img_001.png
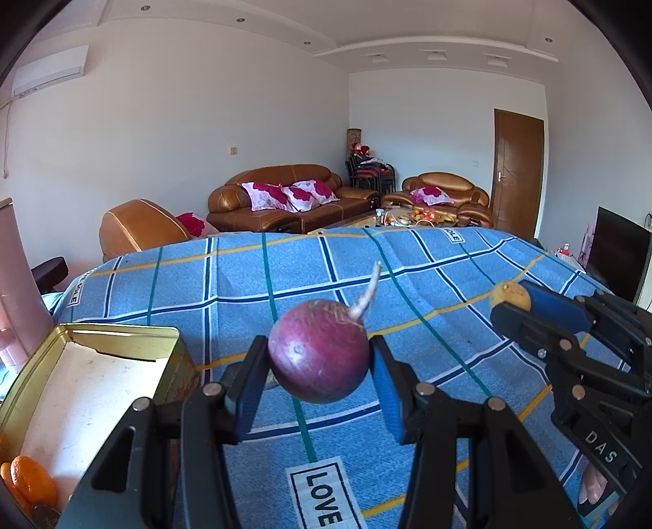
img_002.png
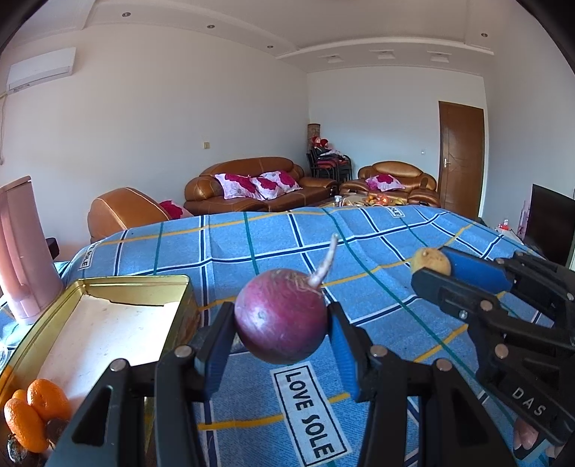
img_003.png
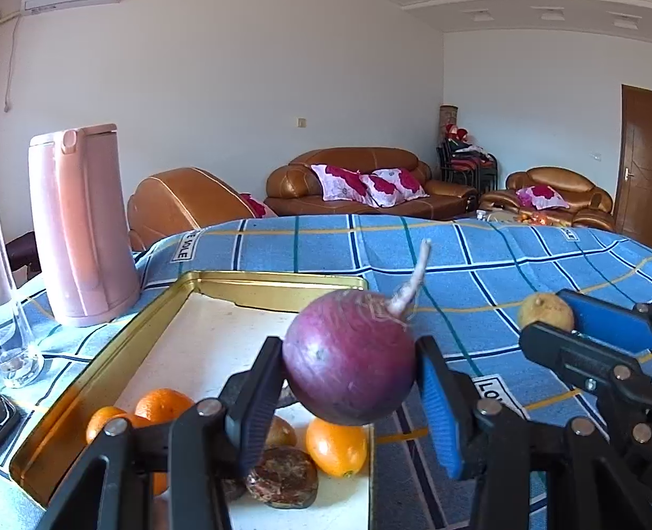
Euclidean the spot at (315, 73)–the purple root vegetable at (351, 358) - 319.8 cm
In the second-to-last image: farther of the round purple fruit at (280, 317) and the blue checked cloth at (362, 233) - the blue checked cloth
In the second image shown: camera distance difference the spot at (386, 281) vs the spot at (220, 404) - 15.6 cm
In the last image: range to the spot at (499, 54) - 325.7 cm
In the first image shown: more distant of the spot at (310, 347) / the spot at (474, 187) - the spot at (474, 187)
